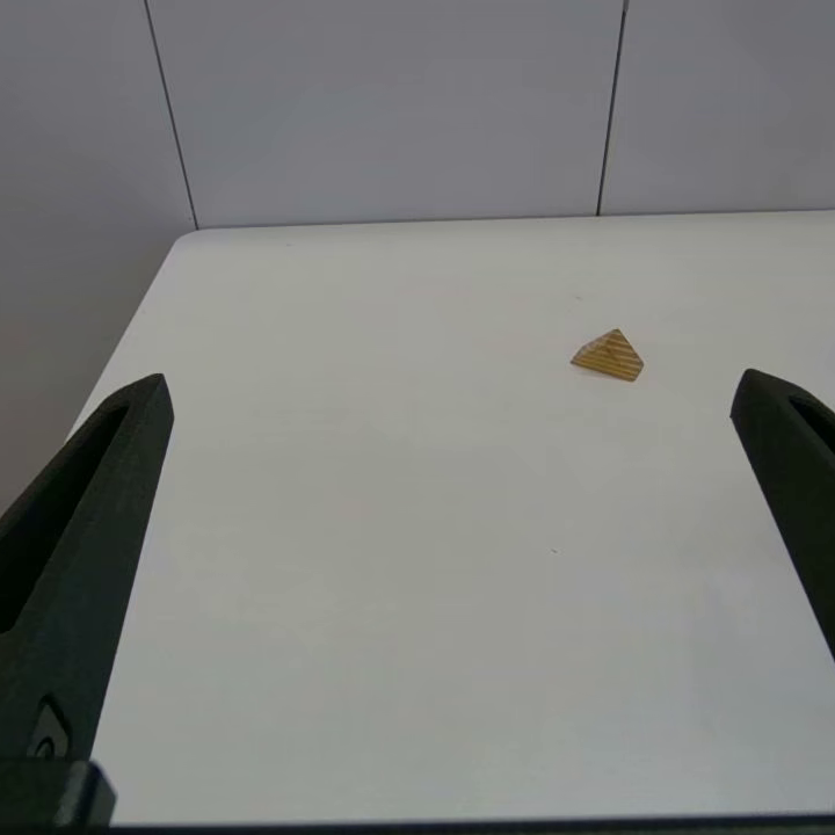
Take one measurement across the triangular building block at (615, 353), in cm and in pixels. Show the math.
True size ≈ 4.4 cm
Edge pixels: (584, 344), (643, 361)
Size in the image = sqrt((643 - 584)^2 + (361 - 344)^2) = 61 px
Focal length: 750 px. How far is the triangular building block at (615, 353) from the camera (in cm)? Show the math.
Distance = focal length * true size / size in the image = 750 * 4.4 / 61 = 54.1 cm
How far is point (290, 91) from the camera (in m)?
0.648
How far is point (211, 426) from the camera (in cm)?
50.2
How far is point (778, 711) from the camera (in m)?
0.339
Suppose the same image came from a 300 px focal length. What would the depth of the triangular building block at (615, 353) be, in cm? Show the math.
Distance = focal length * true size / size in the image = 300 * 4.4 / 61 = 21.6 cm
